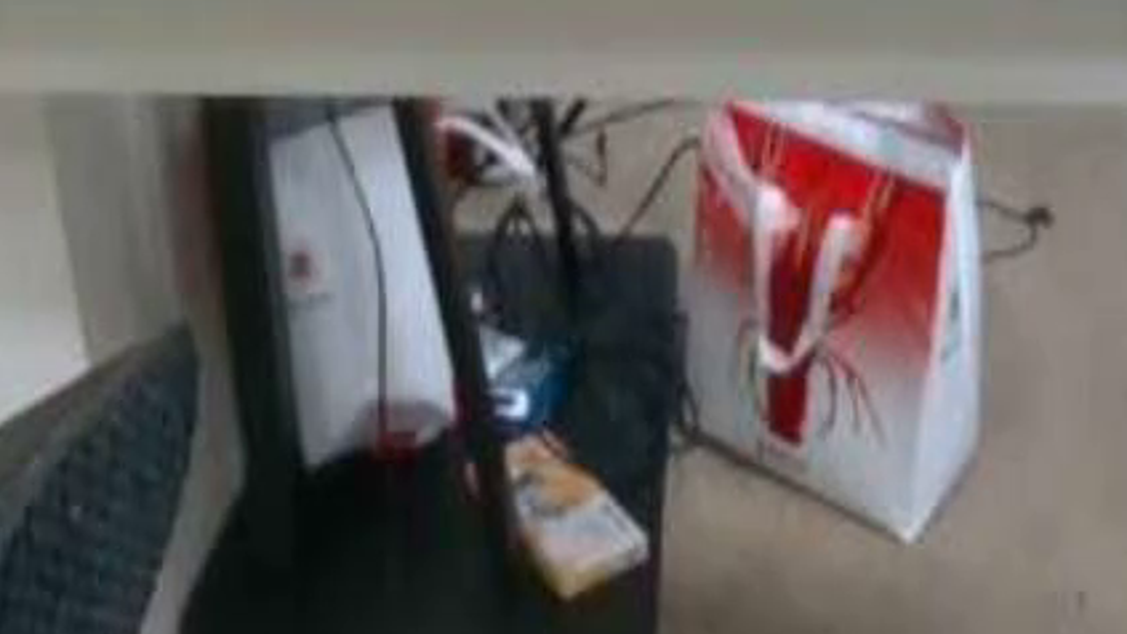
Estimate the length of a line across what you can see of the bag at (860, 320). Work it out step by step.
Real size ≈ 32.9 cm
Edges: (688, 320), (979, 320)
Size in pixels = 979 − 688 = 291 px
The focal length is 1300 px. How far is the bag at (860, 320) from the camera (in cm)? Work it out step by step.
Depth = focal length × real size / size in pixels = 1300 × 32.9 / 291 = 147.0 cm
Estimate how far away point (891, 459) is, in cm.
139.8
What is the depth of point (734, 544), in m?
1.40
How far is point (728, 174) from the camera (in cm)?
144.8
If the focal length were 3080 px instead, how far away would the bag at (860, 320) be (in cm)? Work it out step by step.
Depth = focal length × real size / size in pixels = 3080 × 32.9 / 291 = 348.2 cm
